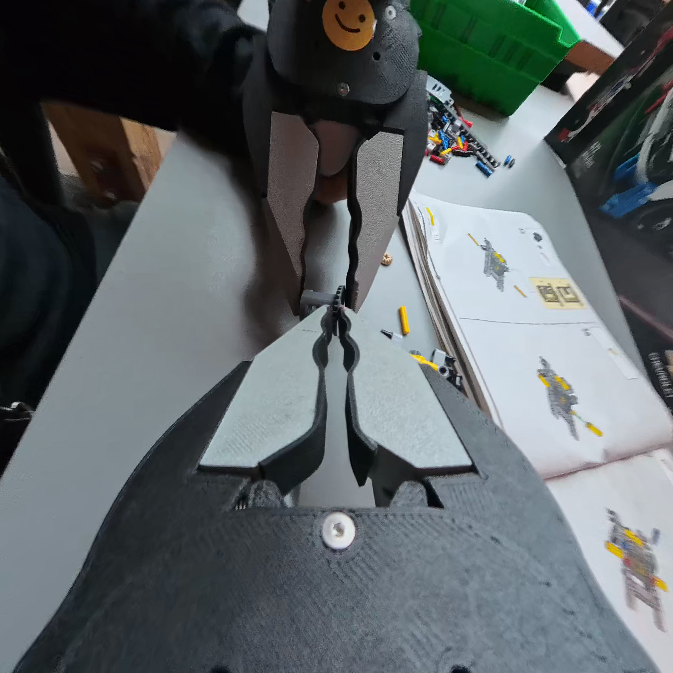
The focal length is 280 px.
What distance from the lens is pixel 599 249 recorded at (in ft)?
1.186

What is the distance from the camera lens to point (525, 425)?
195 mm

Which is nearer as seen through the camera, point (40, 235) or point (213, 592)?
point (213, 592)

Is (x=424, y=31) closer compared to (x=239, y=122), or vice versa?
(x=239, y=122)

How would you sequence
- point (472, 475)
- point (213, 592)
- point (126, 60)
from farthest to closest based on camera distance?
1. point (126, 60)
2. point (472, 475)
3. point (213, 592)

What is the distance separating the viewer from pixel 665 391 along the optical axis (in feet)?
0.885

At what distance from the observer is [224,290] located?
0.624 ft

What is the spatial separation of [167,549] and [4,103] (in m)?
0.452

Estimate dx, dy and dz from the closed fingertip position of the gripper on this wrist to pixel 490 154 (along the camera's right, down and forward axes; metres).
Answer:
(0.201, -0.223, 0.214)

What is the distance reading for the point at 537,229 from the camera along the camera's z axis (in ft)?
1.113

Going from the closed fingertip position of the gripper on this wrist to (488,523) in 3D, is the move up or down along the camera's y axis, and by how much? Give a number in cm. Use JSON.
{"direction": "down", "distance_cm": 5.0}

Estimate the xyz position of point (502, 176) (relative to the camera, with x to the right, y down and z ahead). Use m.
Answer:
(0.217, -0.210, 0.371)

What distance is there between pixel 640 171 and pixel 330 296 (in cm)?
44.7

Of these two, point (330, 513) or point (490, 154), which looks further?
point (490, 154)

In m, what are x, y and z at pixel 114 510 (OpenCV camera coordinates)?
(-0.044, 0.035, 0.056)

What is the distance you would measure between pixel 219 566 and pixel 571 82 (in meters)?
1.038

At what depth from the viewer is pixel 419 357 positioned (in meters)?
0.185

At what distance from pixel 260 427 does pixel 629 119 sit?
1.903ft

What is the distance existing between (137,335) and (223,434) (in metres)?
0.127

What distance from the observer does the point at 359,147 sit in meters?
0.148

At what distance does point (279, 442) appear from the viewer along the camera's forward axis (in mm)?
69

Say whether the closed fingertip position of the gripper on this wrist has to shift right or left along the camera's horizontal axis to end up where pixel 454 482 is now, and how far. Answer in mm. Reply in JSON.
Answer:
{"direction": "right", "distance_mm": 26}

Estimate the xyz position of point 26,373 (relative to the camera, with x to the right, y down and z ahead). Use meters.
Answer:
(-0.194, 0.023, 0.177)

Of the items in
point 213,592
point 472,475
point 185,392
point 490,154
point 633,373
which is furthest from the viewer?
point 490,154

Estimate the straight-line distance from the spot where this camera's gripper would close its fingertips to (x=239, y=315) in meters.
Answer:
0.071

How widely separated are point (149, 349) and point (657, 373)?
43.9 centimetres

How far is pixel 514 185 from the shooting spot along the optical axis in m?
0.370
